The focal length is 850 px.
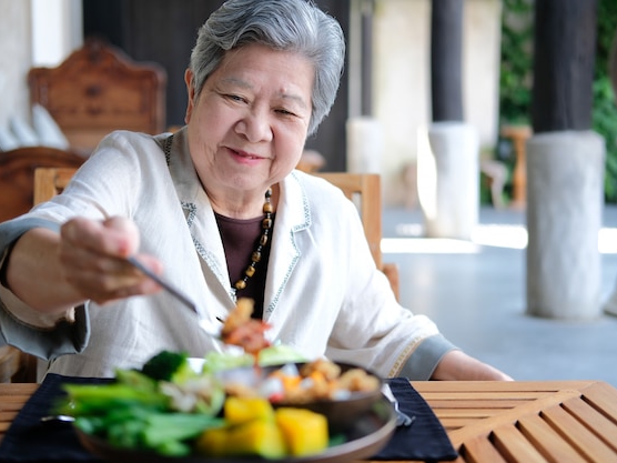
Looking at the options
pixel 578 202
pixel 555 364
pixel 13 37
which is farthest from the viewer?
pixel 13 37

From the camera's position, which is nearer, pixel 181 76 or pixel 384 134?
pixel 181 76

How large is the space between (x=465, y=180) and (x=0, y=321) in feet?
26.1

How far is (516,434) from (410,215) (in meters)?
10.4

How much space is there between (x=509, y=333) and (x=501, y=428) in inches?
140

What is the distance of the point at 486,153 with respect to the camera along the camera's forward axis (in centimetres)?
1384

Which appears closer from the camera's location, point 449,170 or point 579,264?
point 579,264

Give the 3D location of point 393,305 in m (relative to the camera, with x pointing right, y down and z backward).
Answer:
(0.18, 0.15, -1.75)

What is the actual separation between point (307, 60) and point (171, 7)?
996cm

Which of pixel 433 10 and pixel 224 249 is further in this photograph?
pixel 433 10

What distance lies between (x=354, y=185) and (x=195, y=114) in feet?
2.19

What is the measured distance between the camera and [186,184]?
1.61 meters

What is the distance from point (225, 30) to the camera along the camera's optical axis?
1.50 metres

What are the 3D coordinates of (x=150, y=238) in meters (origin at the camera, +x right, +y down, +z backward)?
(-0.29, 0.01, -1.53)

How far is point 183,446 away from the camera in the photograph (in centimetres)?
84

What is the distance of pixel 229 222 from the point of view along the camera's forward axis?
1.65m

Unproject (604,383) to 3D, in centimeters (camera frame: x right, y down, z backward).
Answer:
(48, 25, -138)

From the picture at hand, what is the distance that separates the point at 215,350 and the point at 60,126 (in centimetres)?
767

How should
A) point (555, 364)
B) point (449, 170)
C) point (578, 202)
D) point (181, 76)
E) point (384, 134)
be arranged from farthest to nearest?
point (384, 134) → point (181, 76) → point (449, 170) → point (578, 202) → point (555, 364)

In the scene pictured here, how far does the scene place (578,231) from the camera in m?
4.89

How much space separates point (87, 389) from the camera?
944 millimetres

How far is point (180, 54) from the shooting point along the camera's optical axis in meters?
11.1

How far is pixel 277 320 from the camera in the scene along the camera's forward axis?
5.20 feet
